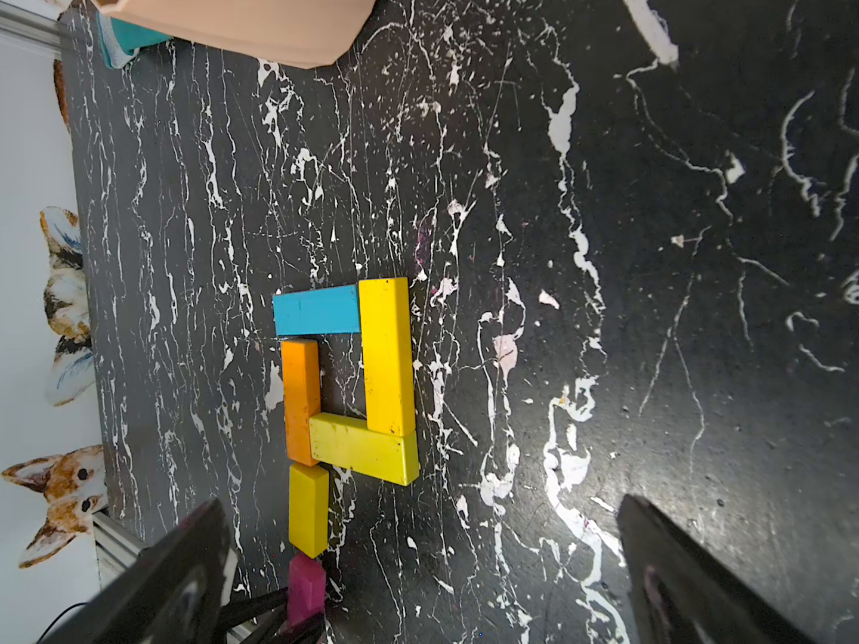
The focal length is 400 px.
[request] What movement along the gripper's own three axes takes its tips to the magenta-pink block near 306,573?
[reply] Looks like 3.6 inches to the left, 8.7 inches down and 4.6 inches forward.
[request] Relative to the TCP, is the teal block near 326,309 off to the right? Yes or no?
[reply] no
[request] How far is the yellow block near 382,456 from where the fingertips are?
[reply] Something like 6.6 inches.
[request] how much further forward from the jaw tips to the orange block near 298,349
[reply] Roughly 7.2 inches ahead of the tips.
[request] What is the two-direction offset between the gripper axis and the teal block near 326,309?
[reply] The in-plane displacement from the gripper axis to the teal block near 326,309 amounts to 2.8 inches to the left and 1.8 inches down.
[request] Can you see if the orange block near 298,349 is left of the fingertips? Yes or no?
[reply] yes
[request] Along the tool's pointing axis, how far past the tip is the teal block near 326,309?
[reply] About 7.0 inches.
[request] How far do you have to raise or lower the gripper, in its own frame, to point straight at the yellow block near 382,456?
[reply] The up/down offset of the yellow block near 382,456 from the tool axis, in the gripper's frame, is 4.4 inches down.
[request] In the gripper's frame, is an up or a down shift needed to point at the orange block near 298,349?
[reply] In gripper coordinates, the vertical direction toward the orange block near 298,349 is down.
